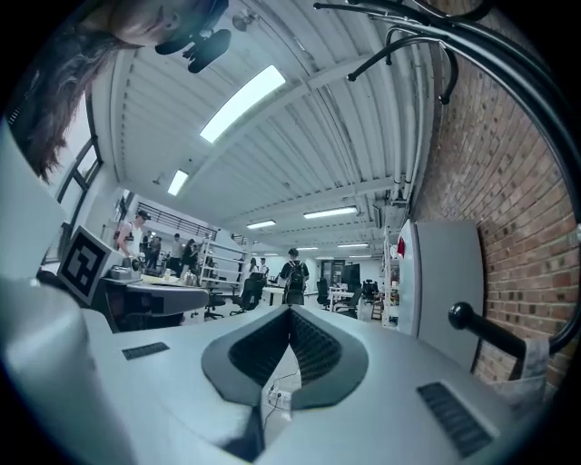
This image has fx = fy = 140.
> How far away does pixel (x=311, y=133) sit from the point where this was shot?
Close to 1.57 meters.
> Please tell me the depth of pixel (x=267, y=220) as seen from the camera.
The camera is 3.92 meters from pixel (x=267, y=220).
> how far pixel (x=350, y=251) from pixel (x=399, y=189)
Straight line: 2.91 meters.
